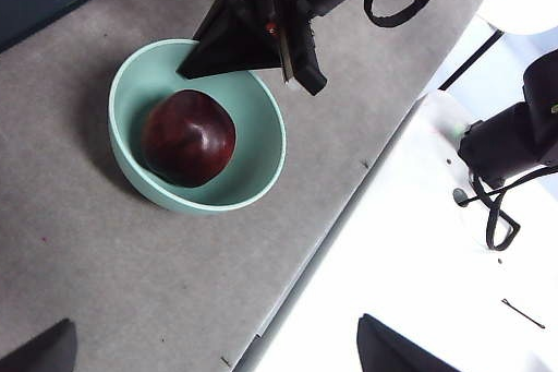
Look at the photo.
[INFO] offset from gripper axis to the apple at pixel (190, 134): left by 0.7 inches, up by 0.3 inches
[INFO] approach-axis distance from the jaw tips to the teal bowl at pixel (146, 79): 9.5 inches
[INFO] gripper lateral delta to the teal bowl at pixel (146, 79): left by 2.0 inches
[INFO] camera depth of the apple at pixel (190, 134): 12.0 inches
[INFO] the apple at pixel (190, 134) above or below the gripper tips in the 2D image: above
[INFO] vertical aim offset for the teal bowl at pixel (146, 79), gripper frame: up by 1.5 inches
